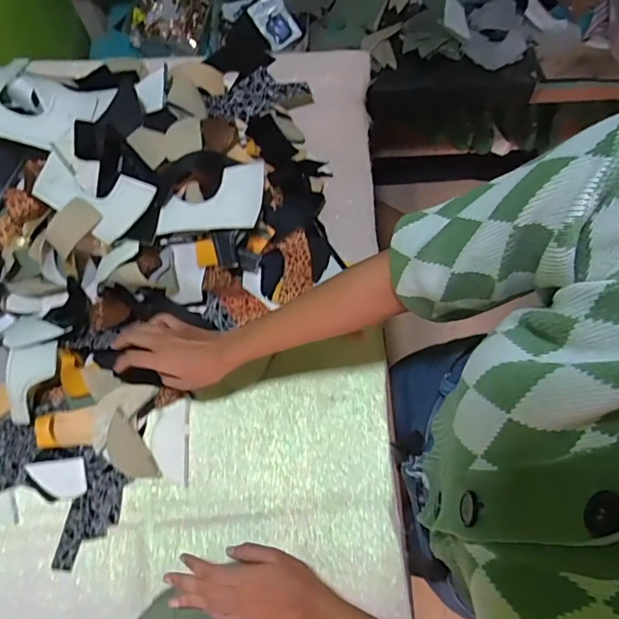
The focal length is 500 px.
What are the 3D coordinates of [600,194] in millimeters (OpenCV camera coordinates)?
(134, -53, 230)

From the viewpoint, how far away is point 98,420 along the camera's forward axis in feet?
2.216

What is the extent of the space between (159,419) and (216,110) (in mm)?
478

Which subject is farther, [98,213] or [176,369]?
[98,213]

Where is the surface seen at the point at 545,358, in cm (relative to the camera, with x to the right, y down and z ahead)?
(13.6, 2.8, 28.6)

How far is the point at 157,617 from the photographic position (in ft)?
1.921

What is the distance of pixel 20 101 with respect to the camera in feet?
2.372

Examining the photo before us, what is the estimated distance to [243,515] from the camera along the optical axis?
0.647 meters

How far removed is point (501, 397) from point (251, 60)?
0.939m

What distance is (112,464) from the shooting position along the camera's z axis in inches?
26.12

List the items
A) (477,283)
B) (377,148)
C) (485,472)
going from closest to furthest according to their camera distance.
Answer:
1. (485,472)
2. (477,283)
3. (377,148)

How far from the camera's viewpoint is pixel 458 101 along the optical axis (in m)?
1.088

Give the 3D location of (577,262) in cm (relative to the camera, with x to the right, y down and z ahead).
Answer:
(13.9, -2.4, 25.7)

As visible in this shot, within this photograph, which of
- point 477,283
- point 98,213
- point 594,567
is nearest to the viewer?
point 594,567

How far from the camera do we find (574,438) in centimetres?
25.7

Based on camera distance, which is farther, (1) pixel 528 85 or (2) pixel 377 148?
(2) pixel 377 148

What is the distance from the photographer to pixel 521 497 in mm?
280

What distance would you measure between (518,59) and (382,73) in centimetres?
27.4

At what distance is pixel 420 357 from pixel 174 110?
50.6 cm

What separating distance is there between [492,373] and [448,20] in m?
0.993

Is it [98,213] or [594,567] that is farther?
[98,213]

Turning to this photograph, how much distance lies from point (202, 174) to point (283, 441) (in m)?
0.376

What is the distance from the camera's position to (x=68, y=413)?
0.668 m
